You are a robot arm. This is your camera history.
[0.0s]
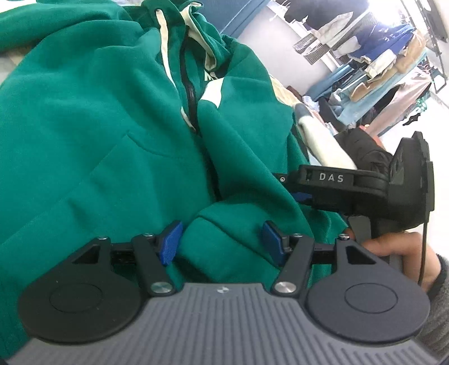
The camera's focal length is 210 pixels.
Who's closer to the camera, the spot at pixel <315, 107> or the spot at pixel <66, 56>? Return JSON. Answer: {"answer": "spot at pixel <66, 56>"}
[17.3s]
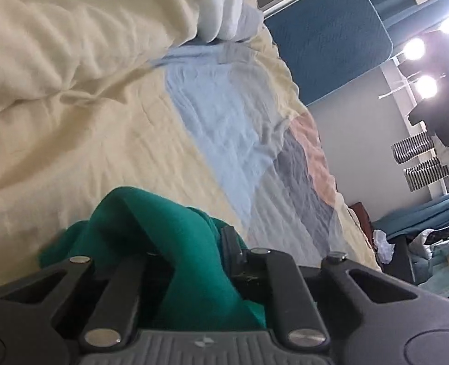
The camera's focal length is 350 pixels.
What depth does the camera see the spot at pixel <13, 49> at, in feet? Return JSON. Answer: {"answer_ft": 0.4}
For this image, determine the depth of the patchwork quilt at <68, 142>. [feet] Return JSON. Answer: {"answer_ft": 0.6}
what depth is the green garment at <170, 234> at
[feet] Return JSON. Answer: {"answer_ft": 0.3}
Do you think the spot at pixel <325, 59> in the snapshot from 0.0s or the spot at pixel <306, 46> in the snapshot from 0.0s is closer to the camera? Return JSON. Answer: {"answer": "spot at pixel <306, 46> in the snapshot from 0.0s"}
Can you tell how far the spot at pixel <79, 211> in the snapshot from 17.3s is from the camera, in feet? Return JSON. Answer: {"answer_ft": 0.5}
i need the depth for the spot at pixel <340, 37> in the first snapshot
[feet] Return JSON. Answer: {"answer_ft": 4.3}
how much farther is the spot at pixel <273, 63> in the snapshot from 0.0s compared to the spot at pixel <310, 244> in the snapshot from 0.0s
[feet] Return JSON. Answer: {"answer_ft": 6.9}
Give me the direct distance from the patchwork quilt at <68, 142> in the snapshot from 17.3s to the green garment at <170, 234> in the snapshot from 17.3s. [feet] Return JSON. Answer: {"answer_ft": 0.3}
